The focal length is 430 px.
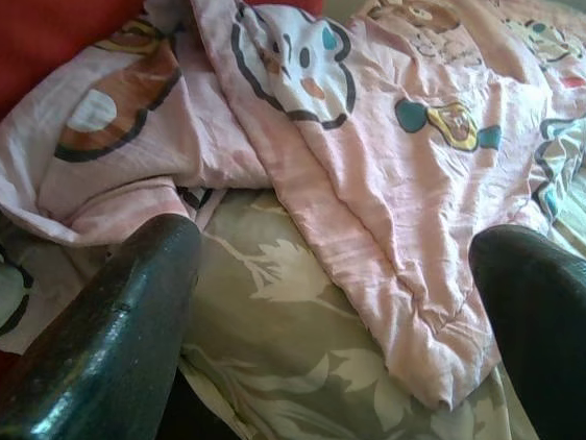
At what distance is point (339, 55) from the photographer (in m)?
0.483

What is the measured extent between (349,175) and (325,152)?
0.031 metres

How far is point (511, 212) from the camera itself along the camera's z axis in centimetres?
42.7

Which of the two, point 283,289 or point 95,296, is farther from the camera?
point 283,289

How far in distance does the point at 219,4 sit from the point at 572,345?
0.433 meters

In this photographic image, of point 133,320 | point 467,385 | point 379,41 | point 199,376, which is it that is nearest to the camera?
point 133,320

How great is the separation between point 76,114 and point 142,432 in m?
0.326

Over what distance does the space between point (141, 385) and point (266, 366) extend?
0.982 feet

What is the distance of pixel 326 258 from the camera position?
351 mm

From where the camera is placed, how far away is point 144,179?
33.2 cm

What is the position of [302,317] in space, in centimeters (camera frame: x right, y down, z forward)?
(0.8, 7.9, 34.0)

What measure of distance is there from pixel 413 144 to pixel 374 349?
0.229 meters

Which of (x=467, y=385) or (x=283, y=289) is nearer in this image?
(x=467, y=385)

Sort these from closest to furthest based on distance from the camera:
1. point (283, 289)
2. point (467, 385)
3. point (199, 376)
point (467, 385) → point (283, 289) → point (199, 376)

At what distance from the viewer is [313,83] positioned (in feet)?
1.433

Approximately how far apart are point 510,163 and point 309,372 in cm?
33.4

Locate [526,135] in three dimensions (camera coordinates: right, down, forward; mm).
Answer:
(291, -106, 508)

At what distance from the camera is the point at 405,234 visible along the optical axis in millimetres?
369

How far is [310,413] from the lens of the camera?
1.170ft

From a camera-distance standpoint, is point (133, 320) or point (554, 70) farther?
point (554, 70)

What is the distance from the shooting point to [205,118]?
373 millimetres

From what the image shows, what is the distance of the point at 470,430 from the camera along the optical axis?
31.0cm

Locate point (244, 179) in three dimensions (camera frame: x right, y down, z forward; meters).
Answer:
(-0.044, -0.036, 0.373)
